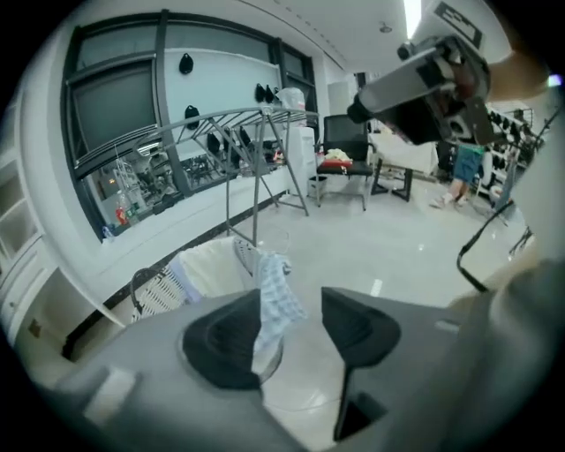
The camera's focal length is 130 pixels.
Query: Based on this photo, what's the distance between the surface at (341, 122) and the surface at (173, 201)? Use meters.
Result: Around 1.872 m, point to point.
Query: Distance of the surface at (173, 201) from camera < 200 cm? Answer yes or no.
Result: yes
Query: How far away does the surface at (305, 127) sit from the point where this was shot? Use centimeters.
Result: It's about 131.8 cm away.
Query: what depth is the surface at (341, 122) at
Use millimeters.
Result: The camera is 1203 mm from the surface at (341, 122).
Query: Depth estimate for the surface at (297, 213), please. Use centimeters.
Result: It's roughly 134.8 cm from the lens.
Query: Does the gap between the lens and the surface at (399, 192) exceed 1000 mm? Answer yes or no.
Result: yes
